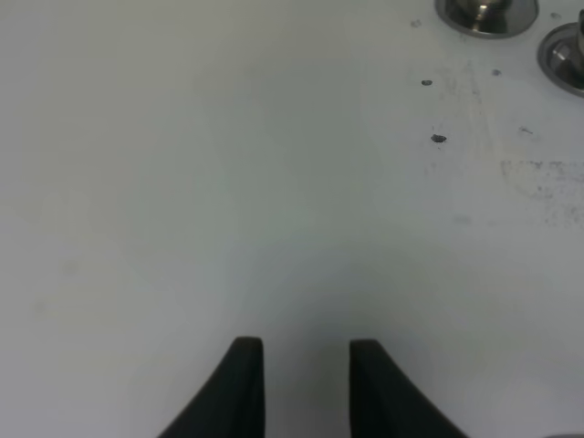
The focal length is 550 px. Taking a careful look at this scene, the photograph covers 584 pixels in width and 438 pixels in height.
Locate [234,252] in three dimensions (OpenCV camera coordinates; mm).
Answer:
(-43, 21, 386)

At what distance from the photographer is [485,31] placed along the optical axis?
0.508 m

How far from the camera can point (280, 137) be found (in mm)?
443

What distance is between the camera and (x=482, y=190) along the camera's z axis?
0.418 metres

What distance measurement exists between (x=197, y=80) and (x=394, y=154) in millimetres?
180

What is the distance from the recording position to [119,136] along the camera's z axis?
44.1 centimetres

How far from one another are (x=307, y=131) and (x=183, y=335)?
0.624 ft

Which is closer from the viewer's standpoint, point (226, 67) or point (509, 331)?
point (509, 331)

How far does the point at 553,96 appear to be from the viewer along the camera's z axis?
0.472m

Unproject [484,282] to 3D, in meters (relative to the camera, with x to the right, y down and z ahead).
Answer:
(0.126, 0.040, 0.376)

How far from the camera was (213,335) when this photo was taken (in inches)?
13.91

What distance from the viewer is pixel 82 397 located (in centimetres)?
33.2

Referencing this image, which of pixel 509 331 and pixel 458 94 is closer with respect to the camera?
pixel 509 331

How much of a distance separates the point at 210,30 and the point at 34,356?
317 mm

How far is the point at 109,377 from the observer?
339 millimetres

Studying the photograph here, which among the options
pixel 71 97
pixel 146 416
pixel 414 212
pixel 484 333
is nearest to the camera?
pixel 146 416

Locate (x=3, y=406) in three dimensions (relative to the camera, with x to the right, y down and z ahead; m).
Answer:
(-0.173, 0.108, 0.328)

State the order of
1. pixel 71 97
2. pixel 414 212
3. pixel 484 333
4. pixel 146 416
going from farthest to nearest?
pixel 71 97 > pixel 414 212 > pixel 484 333 > pixel 146 416

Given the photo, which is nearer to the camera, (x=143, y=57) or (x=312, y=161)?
(x=312, y=161)

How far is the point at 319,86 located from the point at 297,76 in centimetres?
2.2

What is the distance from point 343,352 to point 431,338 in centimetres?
5.7

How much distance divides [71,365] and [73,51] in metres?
0.288

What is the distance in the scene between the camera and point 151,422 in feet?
1.066
